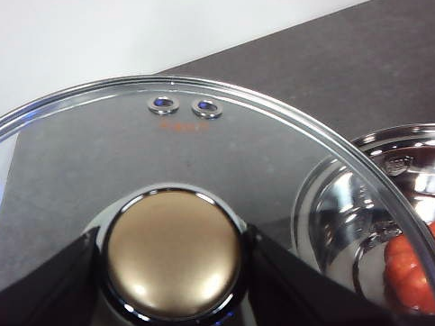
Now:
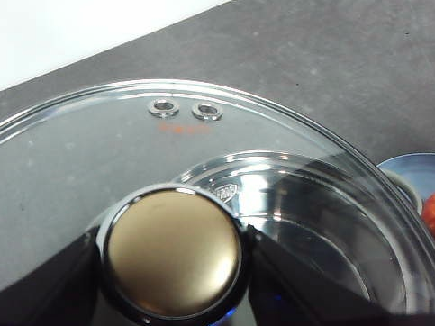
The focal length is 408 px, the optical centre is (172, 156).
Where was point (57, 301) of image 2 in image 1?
on the gripper
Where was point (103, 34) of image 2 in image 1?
[276, 16]
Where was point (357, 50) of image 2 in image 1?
out of view
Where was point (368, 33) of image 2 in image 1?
out of view
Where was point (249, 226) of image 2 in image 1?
moved
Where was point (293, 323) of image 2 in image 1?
on the gripper
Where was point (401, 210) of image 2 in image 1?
out of view
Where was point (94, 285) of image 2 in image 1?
on the gripper
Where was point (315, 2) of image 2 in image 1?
out of view
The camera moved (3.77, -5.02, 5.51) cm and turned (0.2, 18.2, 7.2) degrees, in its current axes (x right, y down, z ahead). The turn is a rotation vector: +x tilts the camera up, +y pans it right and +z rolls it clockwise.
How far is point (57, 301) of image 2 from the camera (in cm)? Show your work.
Same point in image 1: it moves with the camera, so can't triangulate
Estimated depth ≈ 8.8 cm
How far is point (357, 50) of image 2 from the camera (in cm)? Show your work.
Same point in image 1: out of view, so can't triangulate
Estimated depth ≈ 69.9 cm
